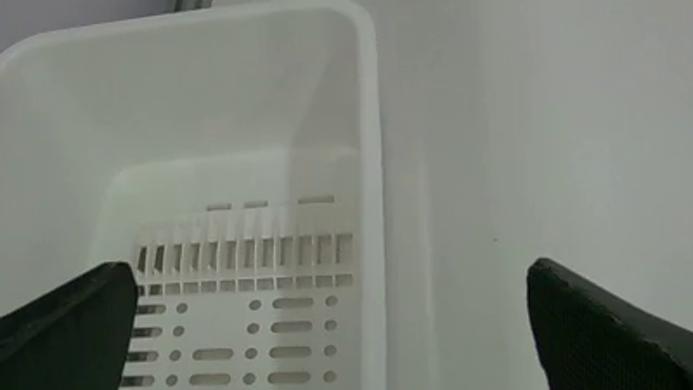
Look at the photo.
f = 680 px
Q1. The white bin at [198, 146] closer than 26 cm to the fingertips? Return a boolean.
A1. false

